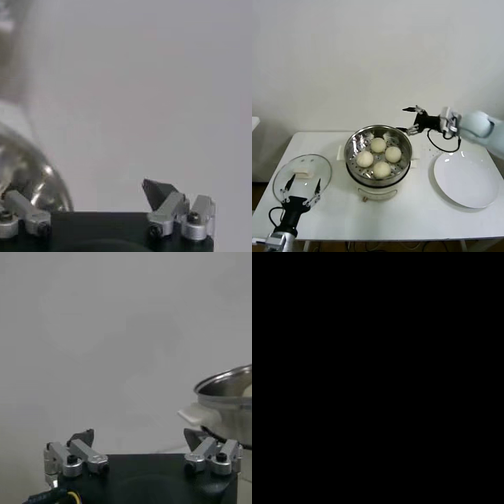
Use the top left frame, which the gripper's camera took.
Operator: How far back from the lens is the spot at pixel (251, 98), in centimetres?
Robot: Around 41.5 cm
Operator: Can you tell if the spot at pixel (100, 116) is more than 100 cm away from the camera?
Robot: Nope
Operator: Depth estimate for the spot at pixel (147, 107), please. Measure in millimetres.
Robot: Around 545 mm
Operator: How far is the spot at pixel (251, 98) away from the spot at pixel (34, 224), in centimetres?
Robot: Around 35.7 cm
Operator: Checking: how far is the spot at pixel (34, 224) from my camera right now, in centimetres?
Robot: Around 14.0 cm
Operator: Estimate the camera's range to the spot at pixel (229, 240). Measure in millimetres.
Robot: Around 402 mm
